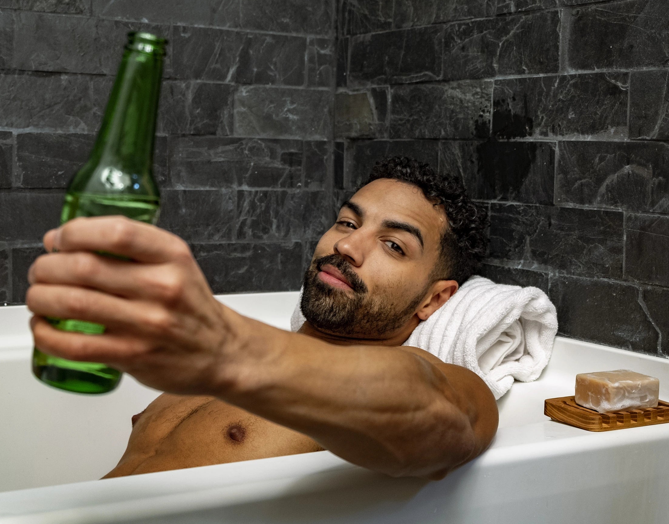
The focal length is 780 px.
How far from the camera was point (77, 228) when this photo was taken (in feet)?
1.81

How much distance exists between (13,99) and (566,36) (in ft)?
4.62

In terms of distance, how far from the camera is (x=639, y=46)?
1654 millimetres

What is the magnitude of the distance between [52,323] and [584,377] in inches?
42.3

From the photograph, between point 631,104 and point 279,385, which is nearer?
point 279,385

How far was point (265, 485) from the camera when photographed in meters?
0.99

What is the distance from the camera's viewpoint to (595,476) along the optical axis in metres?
1.30

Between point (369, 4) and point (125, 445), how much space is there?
1.46 m

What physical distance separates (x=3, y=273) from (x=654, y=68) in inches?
66.0

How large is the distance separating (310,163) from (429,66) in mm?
536

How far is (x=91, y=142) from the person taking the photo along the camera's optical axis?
85.5 inches

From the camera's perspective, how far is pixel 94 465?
193 centimetres

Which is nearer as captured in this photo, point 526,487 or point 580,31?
point 526,487

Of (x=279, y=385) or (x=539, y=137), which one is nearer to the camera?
(x=279, y=385)

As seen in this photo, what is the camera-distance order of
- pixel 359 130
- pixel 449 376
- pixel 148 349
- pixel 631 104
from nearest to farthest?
pixel 148 349, pixel 449 376, pixel 631 104, pixel 359 130

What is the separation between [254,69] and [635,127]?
3.87 feet

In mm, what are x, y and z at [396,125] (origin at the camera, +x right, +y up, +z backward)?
(179, 395, -2263)

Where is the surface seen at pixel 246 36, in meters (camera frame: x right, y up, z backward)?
(-0.27, 0.68, -2.37)

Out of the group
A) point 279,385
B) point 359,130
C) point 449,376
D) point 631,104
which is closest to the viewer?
point 279,385

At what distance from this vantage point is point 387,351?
2.95 ft

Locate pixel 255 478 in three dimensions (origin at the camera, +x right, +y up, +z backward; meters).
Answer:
(-0.10, -0.28, -1.00)

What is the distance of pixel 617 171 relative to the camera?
5.62ft

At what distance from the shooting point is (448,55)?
6.88 feet
